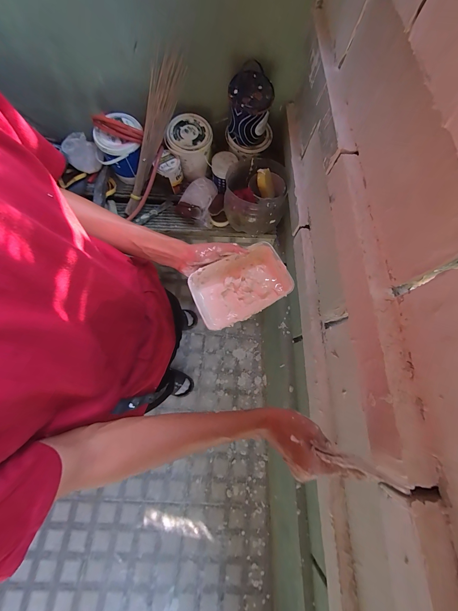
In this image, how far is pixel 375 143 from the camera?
43.9 centimetres

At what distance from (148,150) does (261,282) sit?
30.37 inches

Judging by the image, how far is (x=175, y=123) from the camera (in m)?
0.931

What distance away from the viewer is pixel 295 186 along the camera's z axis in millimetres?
816

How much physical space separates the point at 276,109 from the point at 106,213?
926 millimetres

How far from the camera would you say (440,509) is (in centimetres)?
33.5

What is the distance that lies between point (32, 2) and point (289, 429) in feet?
4.343

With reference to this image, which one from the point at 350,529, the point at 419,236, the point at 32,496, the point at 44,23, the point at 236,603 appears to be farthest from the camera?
the point at 236,603

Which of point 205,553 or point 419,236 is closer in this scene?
point 419,236

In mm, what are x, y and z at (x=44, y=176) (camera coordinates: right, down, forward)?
(-174, -125, 237)

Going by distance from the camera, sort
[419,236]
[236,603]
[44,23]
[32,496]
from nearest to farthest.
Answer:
[32,496], [419,236], [44,23], [236,603]

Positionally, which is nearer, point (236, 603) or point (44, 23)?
point (44, 23)

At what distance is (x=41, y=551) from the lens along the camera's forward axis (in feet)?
3.950

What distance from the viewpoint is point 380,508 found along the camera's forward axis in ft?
1.328

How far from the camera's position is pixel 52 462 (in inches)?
11.31

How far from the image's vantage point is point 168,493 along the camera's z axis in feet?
4.211

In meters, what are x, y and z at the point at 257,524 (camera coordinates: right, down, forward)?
(0.140, 0.992, 1.235)

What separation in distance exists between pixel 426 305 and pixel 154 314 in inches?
17.49

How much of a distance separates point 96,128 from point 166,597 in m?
1.905

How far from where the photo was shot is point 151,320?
45.3 cm

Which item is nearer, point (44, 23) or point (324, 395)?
point (324, 395)

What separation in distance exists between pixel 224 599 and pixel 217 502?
13.11 inches

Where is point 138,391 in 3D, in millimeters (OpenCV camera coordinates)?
(-151, 141, 449)
